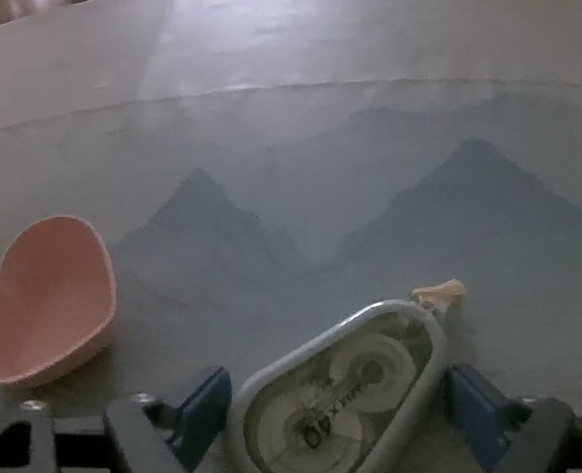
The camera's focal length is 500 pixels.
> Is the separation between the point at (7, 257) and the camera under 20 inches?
Yes.
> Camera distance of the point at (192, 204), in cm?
22.5 centimetres.
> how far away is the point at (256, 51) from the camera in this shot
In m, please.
0.305 metres.
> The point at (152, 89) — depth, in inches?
11.4 inches.
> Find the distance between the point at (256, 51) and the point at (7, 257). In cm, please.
19.6 centimetres.
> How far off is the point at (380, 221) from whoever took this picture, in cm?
20.9 centimetres.
